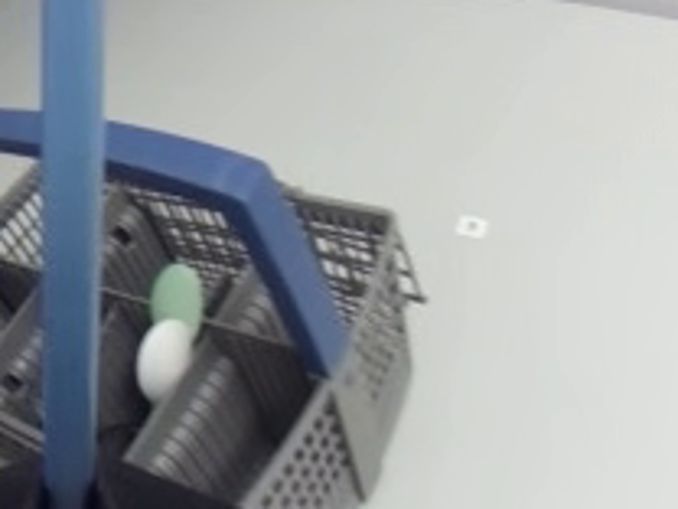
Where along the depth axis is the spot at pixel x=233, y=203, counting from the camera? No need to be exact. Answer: Roughly 0.21 m.
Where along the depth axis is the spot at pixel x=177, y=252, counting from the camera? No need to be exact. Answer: Roughly 0.39 m.
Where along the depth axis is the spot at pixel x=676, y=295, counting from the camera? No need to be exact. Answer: Roughly 0.40 m.
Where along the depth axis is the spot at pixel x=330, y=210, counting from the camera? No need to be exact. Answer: Roughly 0.32 m.
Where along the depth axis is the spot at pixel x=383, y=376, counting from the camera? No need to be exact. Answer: Roughly 0.33 m.
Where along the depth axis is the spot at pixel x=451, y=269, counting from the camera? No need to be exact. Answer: Roughly 0.44 m.
